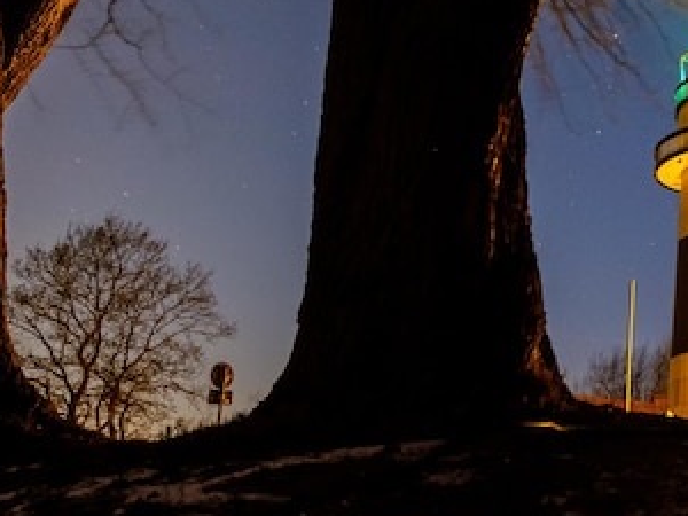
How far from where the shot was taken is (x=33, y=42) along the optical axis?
748 cm

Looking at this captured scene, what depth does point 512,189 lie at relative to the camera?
17.7 ft

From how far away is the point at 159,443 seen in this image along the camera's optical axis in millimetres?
5506

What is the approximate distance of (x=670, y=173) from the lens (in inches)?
1038

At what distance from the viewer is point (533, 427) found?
15.8 feet

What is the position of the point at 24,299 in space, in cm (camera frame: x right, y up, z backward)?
(-739, -96, -2662)

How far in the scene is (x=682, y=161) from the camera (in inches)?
1011

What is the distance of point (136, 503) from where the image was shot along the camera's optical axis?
14.1ft

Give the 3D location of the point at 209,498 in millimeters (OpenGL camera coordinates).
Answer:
(-499, -913, -4242)

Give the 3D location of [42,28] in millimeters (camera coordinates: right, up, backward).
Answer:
(-1979, 1525, -7518)

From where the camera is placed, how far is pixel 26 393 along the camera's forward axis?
6.16 m

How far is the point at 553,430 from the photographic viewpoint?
186 inches
